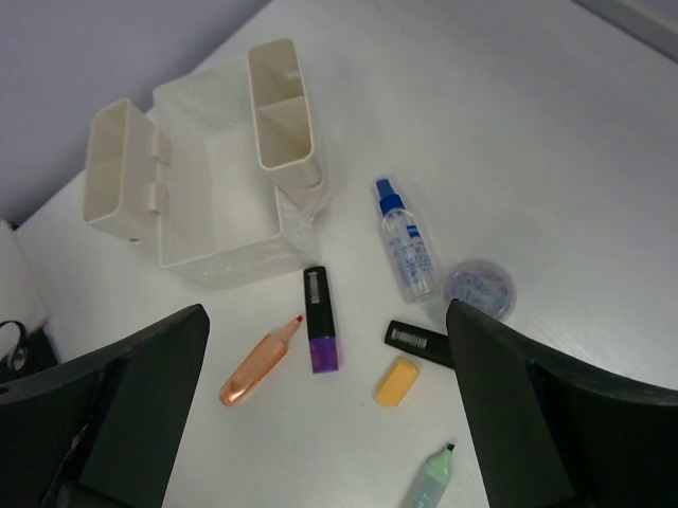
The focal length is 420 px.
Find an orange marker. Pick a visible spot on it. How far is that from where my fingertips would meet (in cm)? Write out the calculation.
Where the fingertips would meet: pixel (326, 311), depth ≈ 14.9 cm
Orange marker: pixel (269, 351), depth ≈ 41.2 cm
Ahead = object depth - fingertip depth = 41.2 - 14.9 = 26.3 cm
Right of the fingertips ≈ -6.5 cm
Down from the fingertips ≈ 7.4 cm
Distance = √(ahead² + right² + down²) = √(26.3² + (-6.5)² + 7.4²) = 28.1 cm
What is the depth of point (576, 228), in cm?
37.7
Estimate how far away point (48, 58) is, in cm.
47.4
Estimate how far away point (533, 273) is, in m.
0.377
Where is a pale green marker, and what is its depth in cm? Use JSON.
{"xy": [429, 486], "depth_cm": 34.5}
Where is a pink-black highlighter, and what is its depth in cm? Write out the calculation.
Location: (316, 286)
Edges: (313, 267), (326, 371)
Span in pixels = √((326 - 313)² + (371 - 267)²) = 105 px
True span ≈ 10.2 cm
Depth = focal length × true span / span in pixels = 420 × 10.2 / 105 = 40.8 cm
